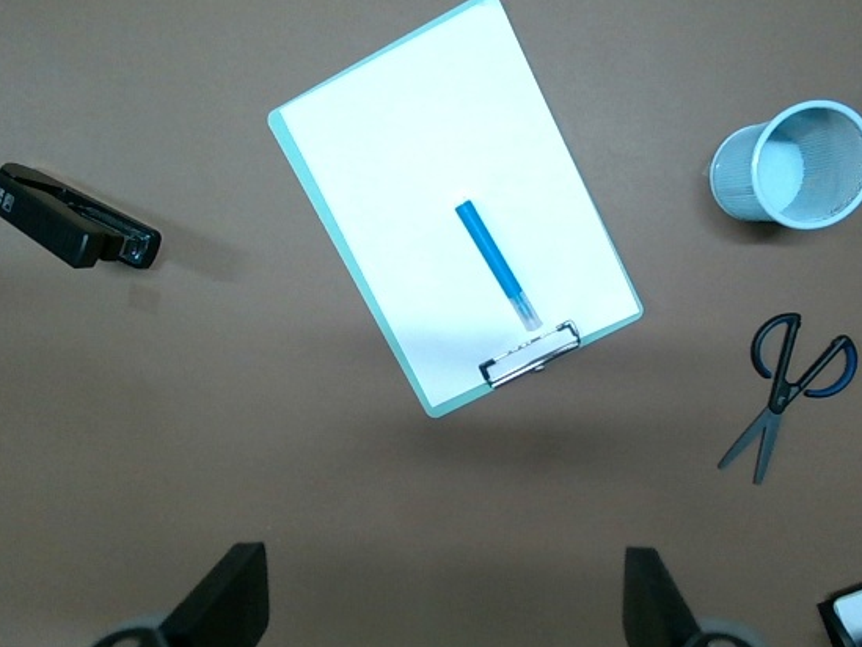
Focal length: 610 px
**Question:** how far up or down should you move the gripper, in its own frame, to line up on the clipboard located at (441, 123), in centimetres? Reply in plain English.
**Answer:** The up/down offset of the clipboard located at (441, 123) from the tool axis, in the gripper frame, is 20.5 centimetres up.

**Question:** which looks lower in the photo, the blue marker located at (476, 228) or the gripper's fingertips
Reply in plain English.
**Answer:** The gripper's fingertips are lower in the photo.

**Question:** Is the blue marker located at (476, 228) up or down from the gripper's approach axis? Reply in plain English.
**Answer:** In the tool frame, the vertical direction toward the blue marker located at (476, 228) is up.

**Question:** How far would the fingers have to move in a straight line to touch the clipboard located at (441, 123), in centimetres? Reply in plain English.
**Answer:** Straight-line range from the fingertips to the clipboard located at (441, 123): 44.0 centimetres.

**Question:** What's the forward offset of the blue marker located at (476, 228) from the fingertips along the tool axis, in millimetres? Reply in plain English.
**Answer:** In the gripper's forward direction, the gap from the tips to the blue marker located at (476, 228) measures 383 millimetres.

